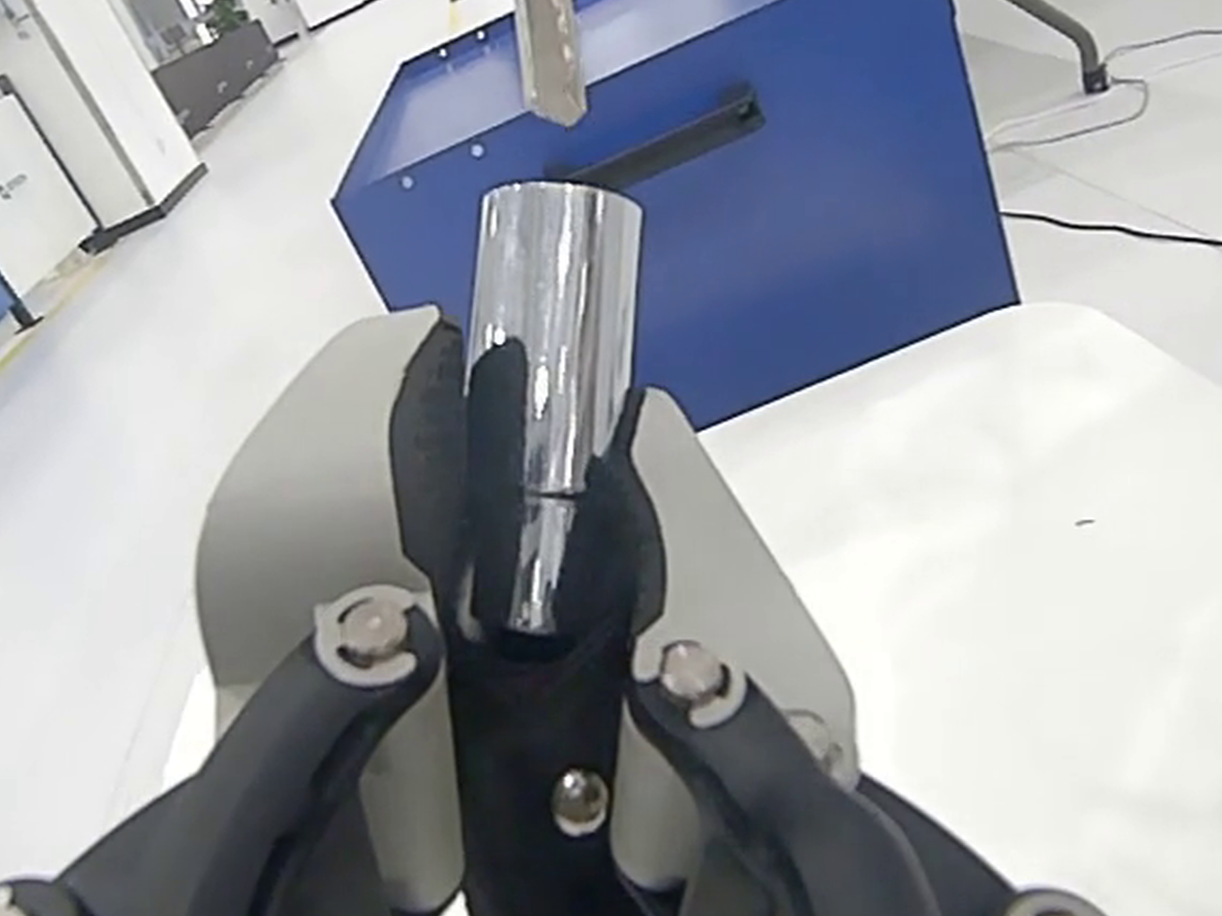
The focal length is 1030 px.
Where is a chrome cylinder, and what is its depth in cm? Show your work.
Location: (548, 384)
Edges: (535, 624), (561, 184)
Size in pixels = sqrt((561 - 535)^2 + (624 - 184)^2) = 441 px
Physical size: about 5.0 cm
Distance = focal length * physical size / size in pixels = 1030 * 5.0 / 441 = 11.7 cm
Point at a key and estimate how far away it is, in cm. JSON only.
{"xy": [536, 9], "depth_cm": 12.5}
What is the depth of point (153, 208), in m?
6.12
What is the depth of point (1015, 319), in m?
0.62
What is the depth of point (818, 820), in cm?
7.8
